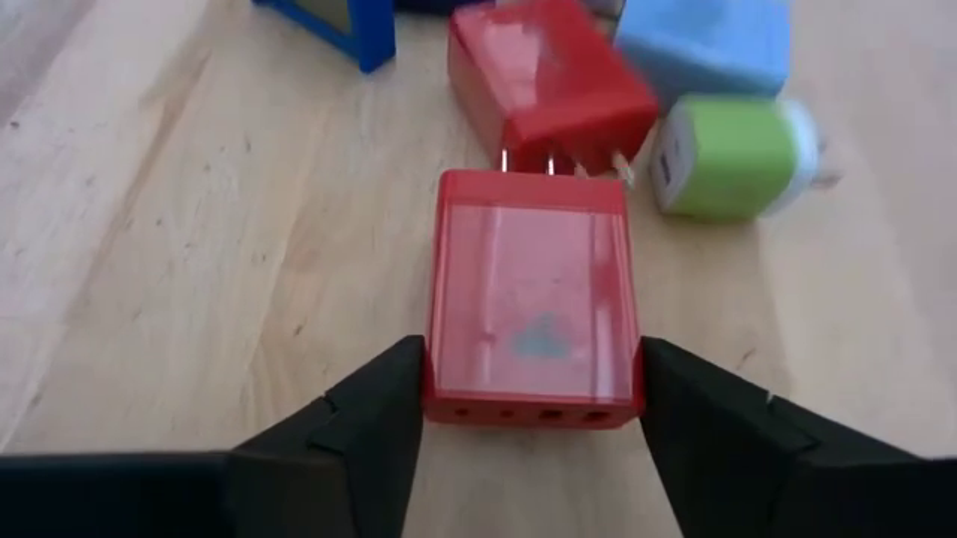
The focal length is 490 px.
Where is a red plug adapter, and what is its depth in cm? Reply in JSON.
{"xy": [533, 363], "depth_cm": 9.1}
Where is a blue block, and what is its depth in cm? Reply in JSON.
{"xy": [706, 45], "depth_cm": 15.0}
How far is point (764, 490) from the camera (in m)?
0.062
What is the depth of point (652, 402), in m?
0.093
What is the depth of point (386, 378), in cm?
8.1
